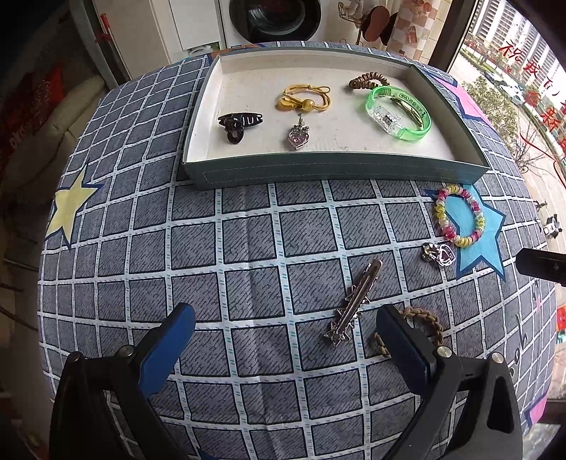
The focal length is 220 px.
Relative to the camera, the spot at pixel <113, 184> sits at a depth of 176 millimetres.
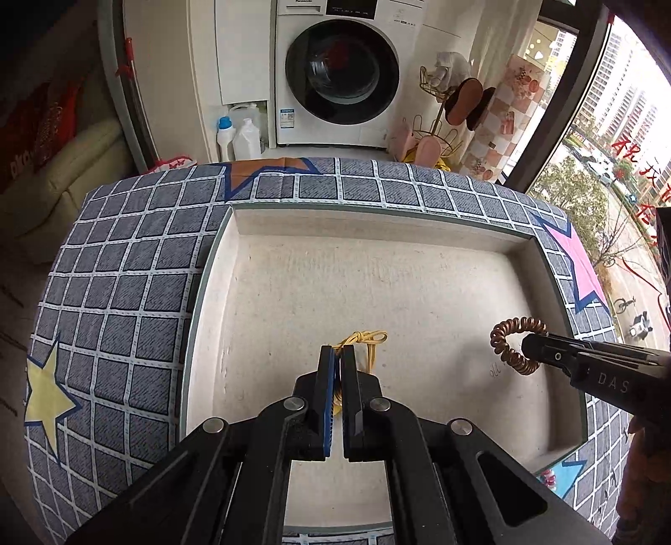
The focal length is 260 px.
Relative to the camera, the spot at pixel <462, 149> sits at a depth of 1095 millimetres.
